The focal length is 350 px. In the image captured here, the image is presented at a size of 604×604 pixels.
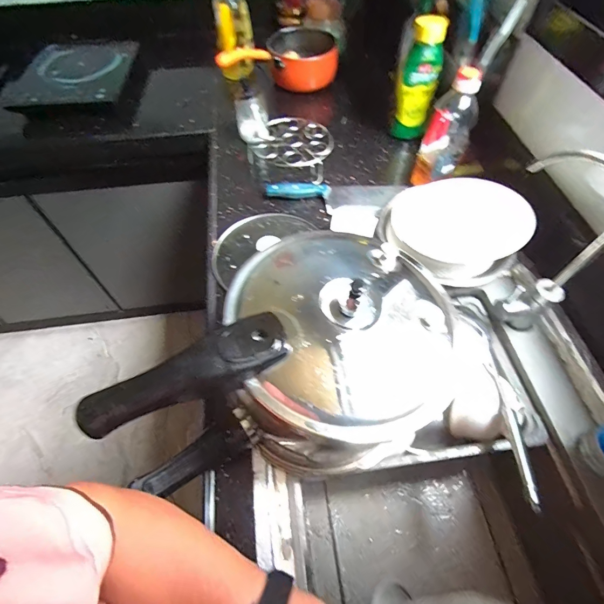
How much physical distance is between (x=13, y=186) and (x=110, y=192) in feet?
0.752

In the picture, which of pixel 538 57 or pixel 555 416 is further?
pixel 538 57

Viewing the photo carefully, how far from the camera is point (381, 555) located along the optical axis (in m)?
0.576

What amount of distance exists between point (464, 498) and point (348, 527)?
0.678 feet

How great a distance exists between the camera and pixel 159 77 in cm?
110.1

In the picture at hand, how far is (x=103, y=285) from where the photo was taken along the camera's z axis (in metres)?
1.364

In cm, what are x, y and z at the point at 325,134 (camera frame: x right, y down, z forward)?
(5.0, -36.0, 75.6)

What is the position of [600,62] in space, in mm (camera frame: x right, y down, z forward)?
(504, -405, 595)

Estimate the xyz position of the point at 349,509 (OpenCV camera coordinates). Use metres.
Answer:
(0.081, 0.357, 0.606)

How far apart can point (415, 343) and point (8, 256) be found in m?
1.412

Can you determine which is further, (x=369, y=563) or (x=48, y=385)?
(x=48, y=385)

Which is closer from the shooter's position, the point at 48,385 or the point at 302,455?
the point at 302,455

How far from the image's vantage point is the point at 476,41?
671 millimetres

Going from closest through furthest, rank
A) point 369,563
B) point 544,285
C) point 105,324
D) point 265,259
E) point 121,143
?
point 265,259, point 544,285, point 369,563, point 121,143, point 105,324

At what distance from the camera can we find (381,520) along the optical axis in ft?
1.973

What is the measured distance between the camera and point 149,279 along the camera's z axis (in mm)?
1397

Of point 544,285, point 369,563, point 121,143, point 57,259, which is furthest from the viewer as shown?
point 57,259

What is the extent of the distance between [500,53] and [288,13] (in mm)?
686

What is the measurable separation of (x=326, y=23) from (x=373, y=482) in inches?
44.80

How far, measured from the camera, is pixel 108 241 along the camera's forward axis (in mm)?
1206

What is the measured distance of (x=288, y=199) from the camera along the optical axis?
27.57 inches

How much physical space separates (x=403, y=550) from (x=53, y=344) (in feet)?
4.589

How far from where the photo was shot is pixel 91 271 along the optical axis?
1.310m
